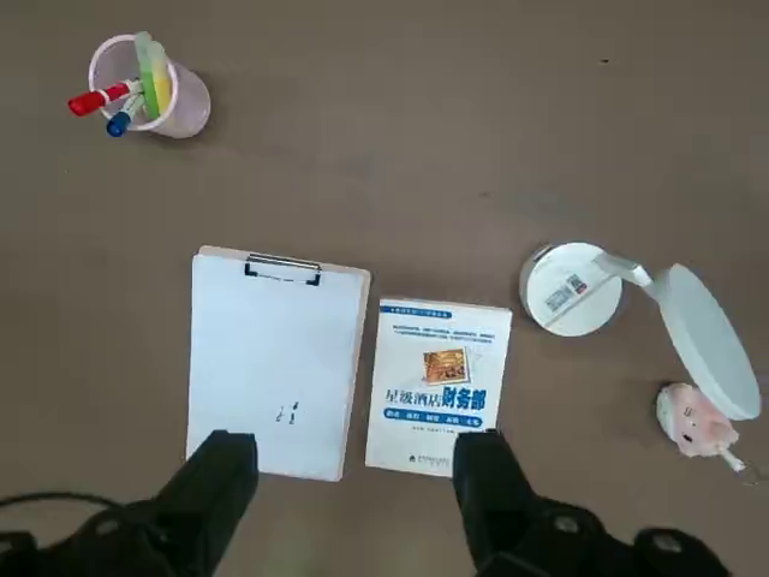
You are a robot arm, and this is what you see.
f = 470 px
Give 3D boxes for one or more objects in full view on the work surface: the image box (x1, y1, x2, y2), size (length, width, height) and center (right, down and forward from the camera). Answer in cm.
- white desk lamp: [520, 243, 761, 420], [11.9, 10.8, 31.4], [22.3, 2.4, 44.7] cm
- white book: [365, 299, 512, 476], [24.5, 16.9, 1.8], [6.8, 13.7, 62.4] cm

